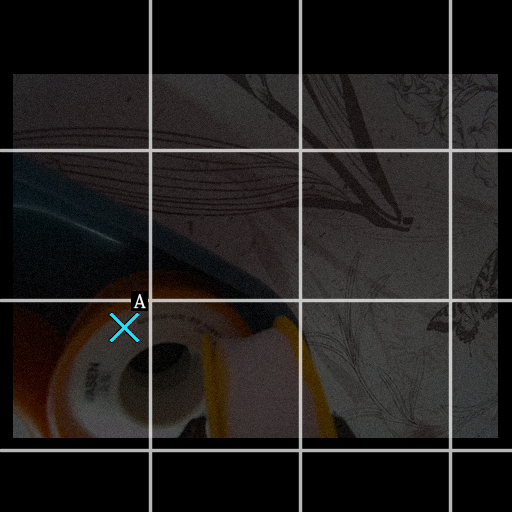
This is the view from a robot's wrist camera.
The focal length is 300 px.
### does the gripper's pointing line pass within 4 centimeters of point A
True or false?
false

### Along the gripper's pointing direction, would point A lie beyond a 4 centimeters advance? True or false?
false

